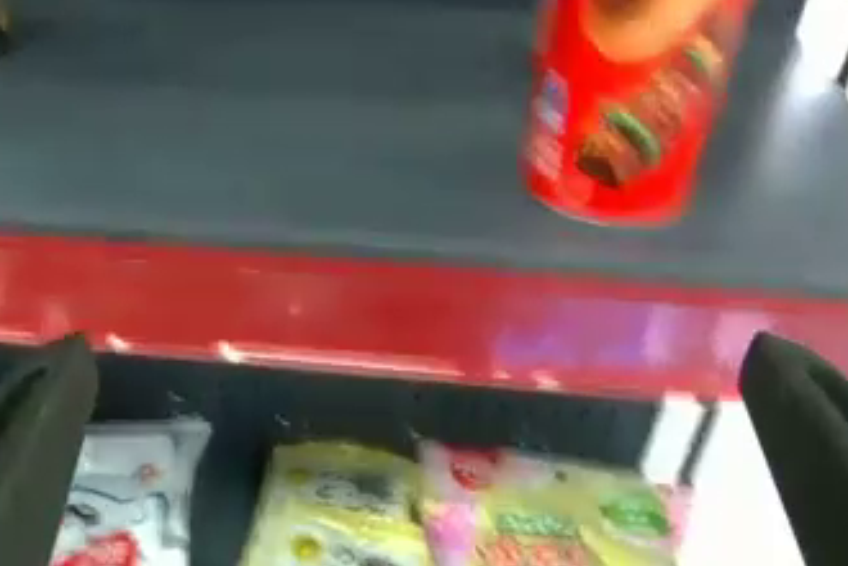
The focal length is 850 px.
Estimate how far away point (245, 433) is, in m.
0.808
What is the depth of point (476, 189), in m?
0.335
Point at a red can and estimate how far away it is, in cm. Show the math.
Pixel: (636, 70)
Edge pixels: (539, 58), (725, 81)
Span in the image = √((725 - 539)² + (81 - 58)²) = 187 px
True span ≈ 6.2 cm
Depth = focal length · true span / span in the image = 850 · 6.2 / 187 = 28.2 cm
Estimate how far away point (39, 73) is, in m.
0.427
